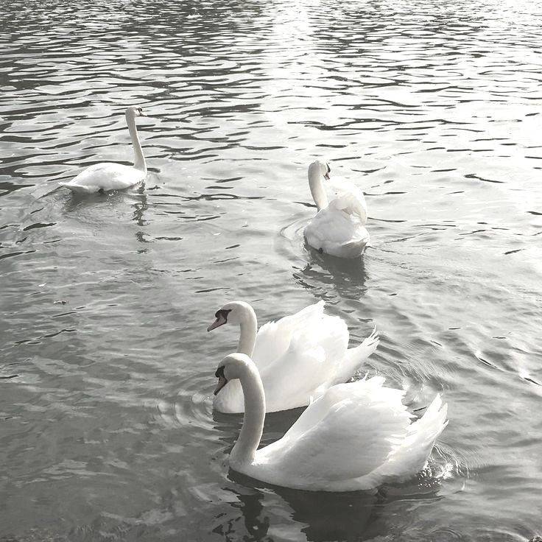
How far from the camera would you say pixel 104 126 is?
18.6 meters

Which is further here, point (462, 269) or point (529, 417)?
point (462, 269)

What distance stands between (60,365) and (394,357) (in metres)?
3.61

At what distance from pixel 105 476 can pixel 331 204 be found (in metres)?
6.22

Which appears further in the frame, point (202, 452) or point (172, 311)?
point (172, 311)

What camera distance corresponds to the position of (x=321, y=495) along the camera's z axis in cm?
679

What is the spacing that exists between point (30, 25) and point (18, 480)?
2871cm

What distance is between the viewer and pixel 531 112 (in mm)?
19906

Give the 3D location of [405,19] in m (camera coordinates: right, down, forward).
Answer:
(6.01, -11.24, 36.50)

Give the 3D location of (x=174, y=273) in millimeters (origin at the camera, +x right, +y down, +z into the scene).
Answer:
(-1329, 35, 11203)

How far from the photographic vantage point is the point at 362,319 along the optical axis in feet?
32.9

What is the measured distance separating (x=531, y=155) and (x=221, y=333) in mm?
9734

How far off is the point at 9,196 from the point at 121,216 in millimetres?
2126

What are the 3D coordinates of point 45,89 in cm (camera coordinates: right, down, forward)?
(-593, -477, 2147)

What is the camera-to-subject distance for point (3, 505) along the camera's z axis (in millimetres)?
6609

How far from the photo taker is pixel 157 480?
6.95 m

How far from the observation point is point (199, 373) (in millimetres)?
8625

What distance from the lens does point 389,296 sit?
10.6 m

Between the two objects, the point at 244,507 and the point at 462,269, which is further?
the point at 462,269

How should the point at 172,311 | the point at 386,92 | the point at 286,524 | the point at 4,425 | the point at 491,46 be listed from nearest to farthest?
the point at 286,524 → the point at 4,425 → the point at 172,311 → the point at 386,92 → the point at 491,46

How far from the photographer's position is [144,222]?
518 inches

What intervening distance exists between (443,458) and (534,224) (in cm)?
680

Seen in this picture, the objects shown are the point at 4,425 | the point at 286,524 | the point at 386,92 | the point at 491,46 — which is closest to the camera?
the point at 286,524
